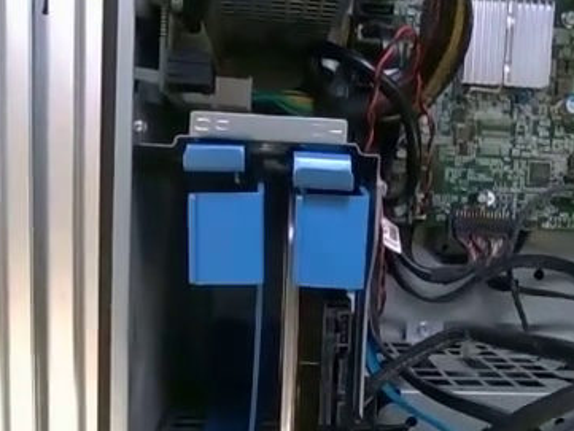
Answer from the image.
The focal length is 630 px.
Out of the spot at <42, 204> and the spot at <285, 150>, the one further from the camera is the spot at <42, 204>.
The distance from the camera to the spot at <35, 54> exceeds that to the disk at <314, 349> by 148mm.
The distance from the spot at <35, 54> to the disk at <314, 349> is 234mm.
